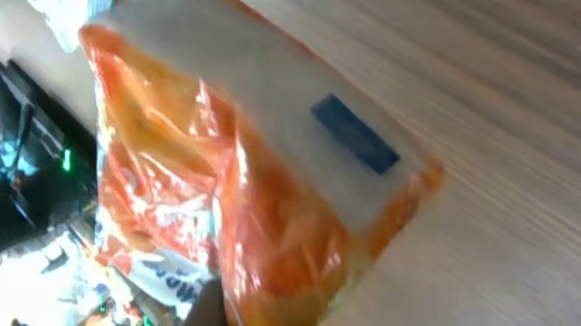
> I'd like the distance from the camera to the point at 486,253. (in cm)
14.6 cm.
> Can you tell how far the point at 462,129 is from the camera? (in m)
0.122 m.
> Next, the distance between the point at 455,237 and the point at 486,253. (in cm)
1.0 cm.
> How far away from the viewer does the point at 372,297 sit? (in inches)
8.9 in.
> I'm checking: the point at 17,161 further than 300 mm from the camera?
Yes.
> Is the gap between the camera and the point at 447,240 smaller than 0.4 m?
Yes.
